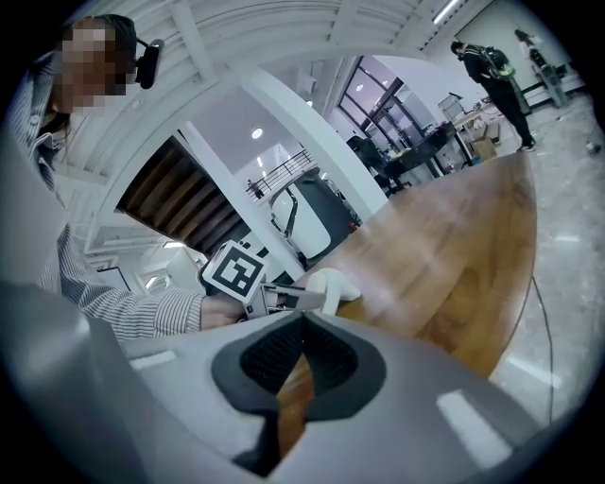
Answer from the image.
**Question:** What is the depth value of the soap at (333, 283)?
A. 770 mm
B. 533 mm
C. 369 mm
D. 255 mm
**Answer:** D. 255 mm

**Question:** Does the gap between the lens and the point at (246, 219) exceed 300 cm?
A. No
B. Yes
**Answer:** A. No

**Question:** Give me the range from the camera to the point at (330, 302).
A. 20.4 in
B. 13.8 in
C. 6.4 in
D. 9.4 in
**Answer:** D. 9.4 in

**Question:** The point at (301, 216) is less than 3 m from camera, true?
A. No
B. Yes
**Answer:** B. Yes

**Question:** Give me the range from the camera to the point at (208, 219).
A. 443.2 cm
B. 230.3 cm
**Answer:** B. 230.3 cm

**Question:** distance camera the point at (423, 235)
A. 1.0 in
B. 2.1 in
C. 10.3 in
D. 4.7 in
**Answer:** C. 10.3 in

